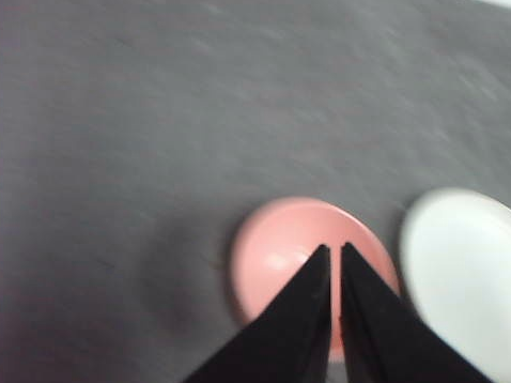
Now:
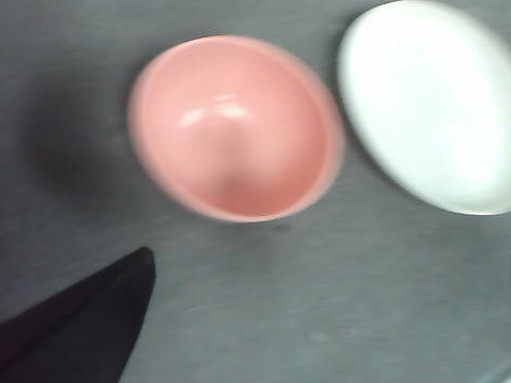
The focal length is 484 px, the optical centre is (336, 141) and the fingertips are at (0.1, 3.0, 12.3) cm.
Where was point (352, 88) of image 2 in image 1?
[411, 261]
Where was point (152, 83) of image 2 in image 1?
[257, 235]
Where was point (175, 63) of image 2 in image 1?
[278, 219]
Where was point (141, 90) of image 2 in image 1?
[247, 239]
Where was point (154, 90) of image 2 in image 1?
[257, 240]
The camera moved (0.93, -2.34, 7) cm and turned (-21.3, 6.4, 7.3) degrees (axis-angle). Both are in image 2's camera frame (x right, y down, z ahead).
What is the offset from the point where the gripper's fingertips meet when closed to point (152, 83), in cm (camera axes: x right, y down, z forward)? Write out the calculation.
In image 1: (257, 235)
Lens distortion: small
With the camera's turn undone = (257, 235) rotated by (21.3, -6.4, -7.3) degrees = (202, 66)
Disparity in x = 202 − 152 = 50 px
Pixels from centre = 202 − 336 = -134 px
Depth = (focal length × move right − pixels from centre × move ahead) ÷ disparity = (484 × 0.93 − (-134) × 7) ÷ 50 = (450.12 − (-938)) ÷ 50 = 1388.12 ÷ 50 = 27.8 cm
Right of the camera = (x − centre x) × depth ÷ focal length = (152 − 336) × 27.8 ÷ 484 = -10.6 cm
Down from the camera = (y − centre y) × depth ÷ focal length = (83 − 141) × 27.8 ÷ 484 = -3.3 cm
From the fingertips = (right, down, depth) − fingertips = (-10.6, -3.3, 27.8) − (0.1, 3.0, 12.3) = (-10.7, -6.3, 15.5) cm
Between the fingers? no
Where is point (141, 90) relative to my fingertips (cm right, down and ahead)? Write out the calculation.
In image 1: (247, 239)
Lens distortion: small
With the camera's turn undone = (247, 239) rotated by (21.3, -6.4, -7.3) degrees = (192, 72)
Disparity in x = 192 − 141 = 51 px
Pixels from centre = 192 − 336 = -144 px
Depth = (focal length × move right − pixels from centre × move ahead) ÷ disparity = (484 × 0.93 − (-144) × 7) ÷ 51 = (450.12 − (-1008)) ÷ 51 = 1458.12 ÷ 51 = 28.6 cm
Right of the camera = (x − centre x) × depth ÷ focal length = (141 − 336) × 28.6 ÷ 484 = -11.5 cm
Down from the camera = (y − centre y) × depth ÷ focal length = (90 − 141) × 28.6 ÷ 484 = -3.0 cm
From the fingertips = (right, down, depth) − fingertips = (-11.5, -3.0, 28.6) − (0.1, 3.0, 12.3) = (-11.6, -6.0, 16.3) cm
Between the fingers? no
